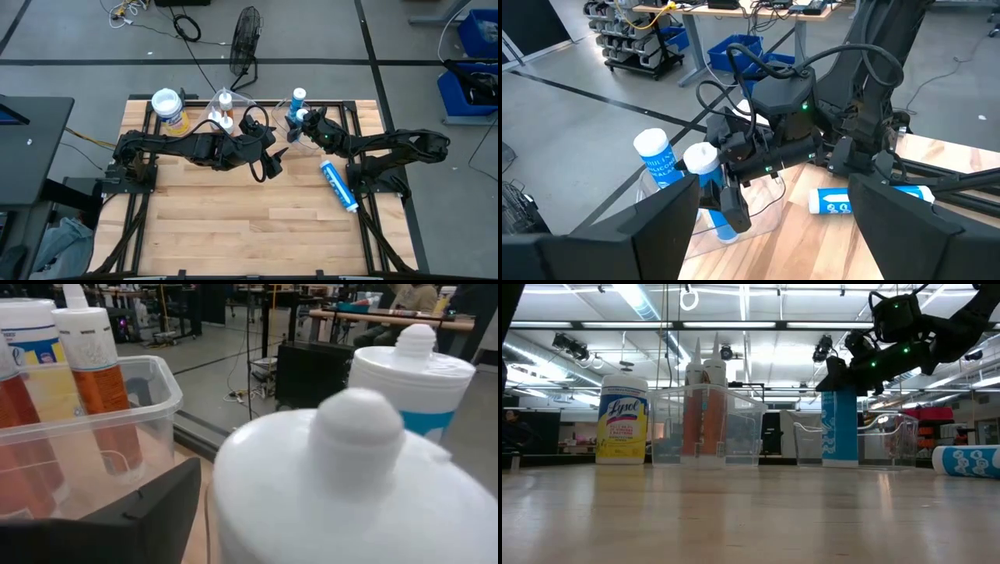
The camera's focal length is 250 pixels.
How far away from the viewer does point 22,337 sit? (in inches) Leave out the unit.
14.2

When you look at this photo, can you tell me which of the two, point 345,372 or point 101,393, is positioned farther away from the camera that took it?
point 345,372

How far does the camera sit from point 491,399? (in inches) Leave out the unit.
103.7

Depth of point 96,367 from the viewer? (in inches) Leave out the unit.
10.2

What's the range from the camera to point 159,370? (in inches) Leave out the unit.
12.5

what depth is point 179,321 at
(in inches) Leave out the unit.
184.8

